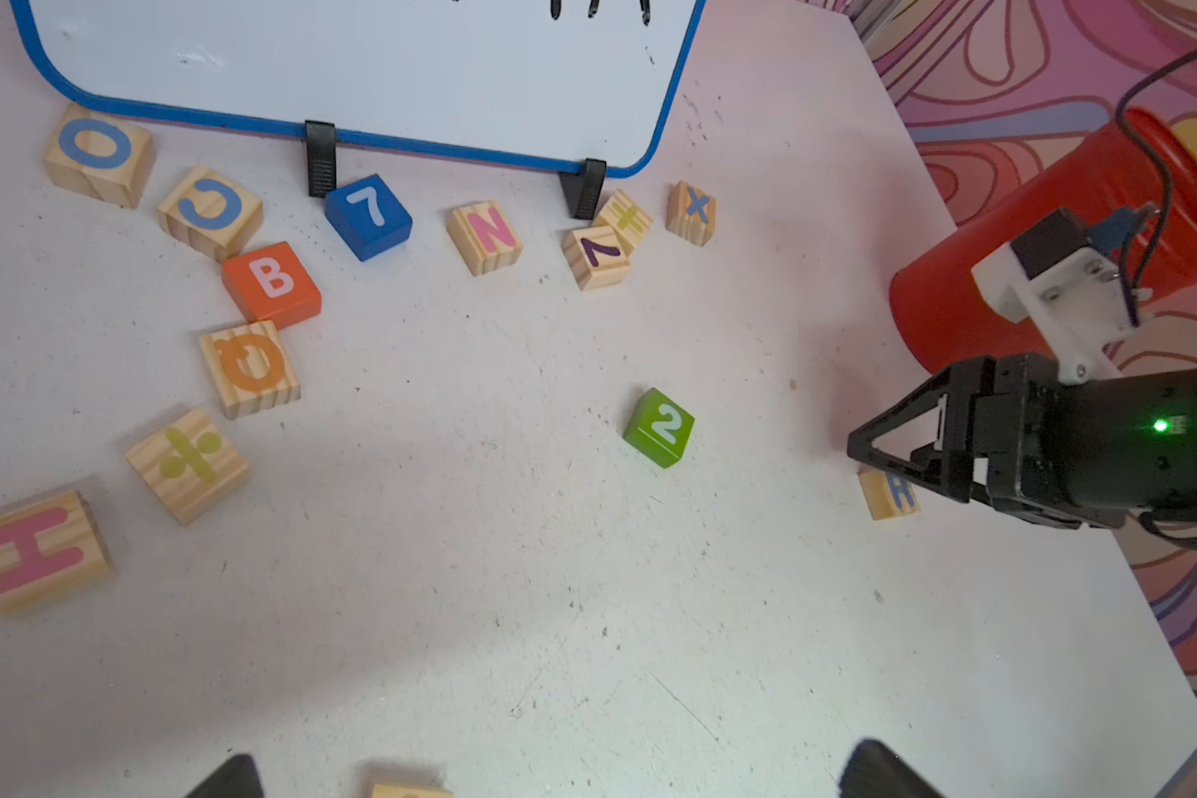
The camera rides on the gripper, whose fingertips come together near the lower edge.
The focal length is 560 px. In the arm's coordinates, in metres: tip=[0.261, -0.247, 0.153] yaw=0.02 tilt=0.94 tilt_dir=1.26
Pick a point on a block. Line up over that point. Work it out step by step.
Block: pixel (38, 548)
Where the gripper would land: (378, 753)
Error right in the picture ≈ -0.116 m
Error up in the picture ≈ 0.058 m
Picture right, in the arm's axes = (cos(yaw), sin(yaw)) = (cos(0.02), sin(0.02)) = (1.000, 0.020)
Picture up, in the arm's axes = (-sin(yaw), cos(yaw)) = (-0.020, 1.000)
Move = error right · picture right + error up · picture up = -0.116 · (1.000, 0.020) + 0.058 · (-0.020, 1.000) = (-0.117, 0.056) m
Goal = tip + move = (0.261, -0.247) + (-0.117, 0.056) = (0.144, -0.191) m
Distance to move = √((-0.117)² + 0.056²) = 0.130 m
Lined up already (within 0.02 m)? 0.130 ≥ 0.02, so no
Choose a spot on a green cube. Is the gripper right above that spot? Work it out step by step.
Green cube: pixel (657, 427)
Where the gripper would land: (378, 753)
Error right in the picture ≈ 0.127 m
Error up in the picture ≈ 0.145 m
Picture right, in the arm's axes = (cos(yaw), sin(yaw)) = (cos(0.02), sin(0.02)) = (1.000, 0.020)
Picture up, in the arm's axes = (-sin(yaw), cos(yaw)) = (-0.020, 1.000)
Move = error right · picture right + error up · picture up = 0.127 · (1.000, 0.020) + 0.145 · (-0.020, 1.000) = (0.124, 0.148) m
Goal = tip + move = (0.261, -0.247) + (0.124, 0.148) = (0.385, -0.099) m
Distance to move = √(0.124² + 0.148²) = 0.193 m
Lined up (within 0.02 m)? 0.193 ≥ 0.02, so no
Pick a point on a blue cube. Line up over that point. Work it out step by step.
Blue cube: pixel (370, 219)
Where the gripper would land: (378, 753)
Error right in the picture ≈ -0.030 m
Error up in the picture ≈ 0.217 m
Picture right, in the arm's axes = (cos(yaw), sin(yaw)) = (cos(0.02), sin(0.02)) = (1.000, 0.020)
Picture up, in the arm's axes = (-sin(yaw), cos(yaw)) = (-0.020, 1.000)
Move = error right · picture right + error up · picture up = -0.030 · (1.000, 0.020) + 0.217 · (-0.020, 1.000) = (-0.034, 0.216) m
Goal = tip + move = (0.261, -0.247) + (-0.034, 0.216) = (0.227, -0.031) m
Distance to move = √((-0.034)² + 0.216²) = 0.219 m
Lined up already (within 0.02 m)? 0.219 ≥ 0.02, so no
